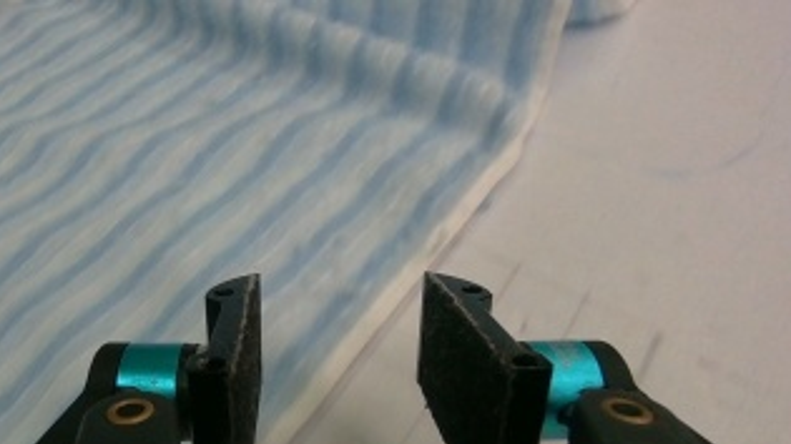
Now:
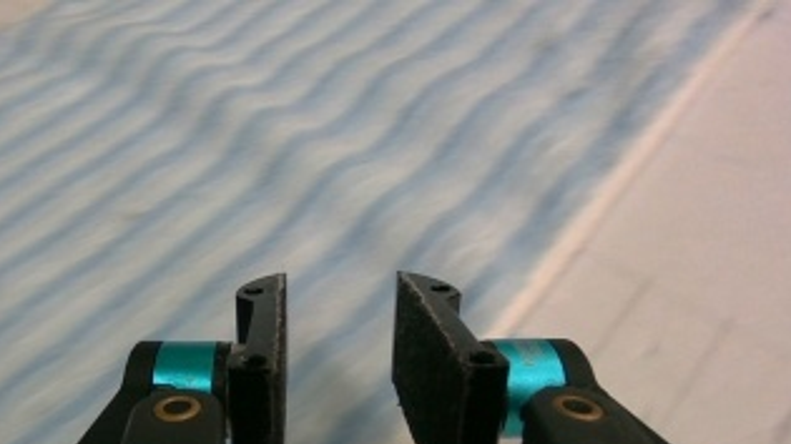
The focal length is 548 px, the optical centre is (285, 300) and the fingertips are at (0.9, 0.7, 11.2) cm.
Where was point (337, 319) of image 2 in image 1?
[302, 321]
